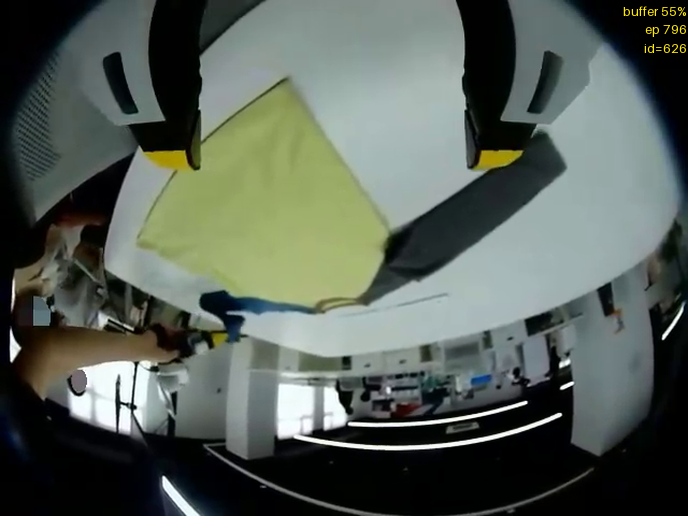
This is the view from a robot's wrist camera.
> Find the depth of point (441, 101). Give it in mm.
143 mm
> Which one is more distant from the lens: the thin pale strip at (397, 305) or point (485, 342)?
point (485, 342)
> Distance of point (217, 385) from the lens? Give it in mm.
3770 mm
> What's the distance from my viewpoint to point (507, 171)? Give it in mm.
194 mm
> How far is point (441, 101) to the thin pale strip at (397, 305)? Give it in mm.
468 mm
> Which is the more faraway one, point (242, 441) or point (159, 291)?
point (242, 441)
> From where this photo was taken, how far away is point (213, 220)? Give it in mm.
275 mm
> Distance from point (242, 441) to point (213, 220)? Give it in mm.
4570 mm
